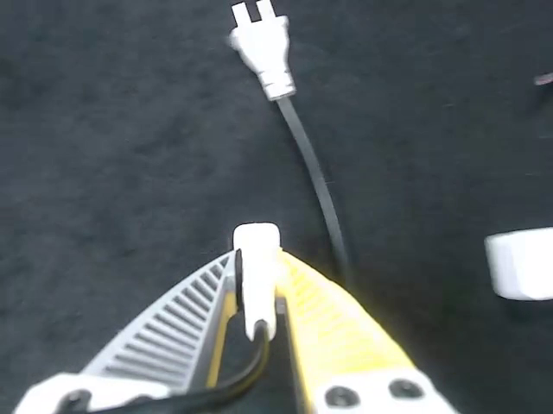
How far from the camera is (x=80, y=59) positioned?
7.83 inches

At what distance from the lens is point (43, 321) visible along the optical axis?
0.556ft

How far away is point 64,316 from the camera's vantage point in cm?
17.1

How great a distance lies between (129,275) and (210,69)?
11.1 centimetres

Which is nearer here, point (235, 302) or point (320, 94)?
point (235, 302)

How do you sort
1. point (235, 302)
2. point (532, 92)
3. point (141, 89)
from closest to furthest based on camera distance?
point (235, 302) → point (141, 89) → point (532, 92)

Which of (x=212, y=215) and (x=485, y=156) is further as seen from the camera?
(x=485, y=156)

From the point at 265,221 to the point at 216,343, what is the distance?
9.7 centimetres

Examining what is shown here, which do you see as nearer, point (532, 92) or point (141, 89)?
point (141, 89)

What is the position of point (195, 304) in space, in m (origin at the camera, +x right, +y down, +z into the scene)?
(-0.019, 0.027, 0.103)

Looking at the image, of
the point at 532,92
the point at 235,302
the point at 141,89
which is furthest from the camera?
the point at 532,92

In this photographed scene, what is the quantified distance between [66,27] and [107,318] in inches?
5.82

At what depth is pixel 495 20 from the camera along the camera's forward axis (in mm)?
232

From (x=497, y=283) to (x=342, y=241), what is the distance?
80mm

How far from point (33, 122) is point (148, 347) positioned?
0.494 ft

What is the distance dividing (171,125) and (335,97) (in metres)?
0.09

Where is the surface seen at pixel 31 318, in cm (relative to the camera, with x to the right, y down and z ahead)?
(-10.1, 5.0, 16.9)

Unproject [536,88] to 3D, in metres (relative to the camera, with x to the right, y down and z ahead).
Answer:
(0.154, -0.065, 0.224)

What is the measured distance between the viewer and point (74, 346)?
0.17 m

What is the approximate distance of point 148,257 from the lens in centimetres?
18.0

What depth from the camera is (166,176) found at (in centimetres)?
19.0

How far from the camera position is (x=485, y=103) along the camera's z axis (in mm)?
218

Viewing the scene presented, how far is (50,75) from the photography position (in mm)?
195
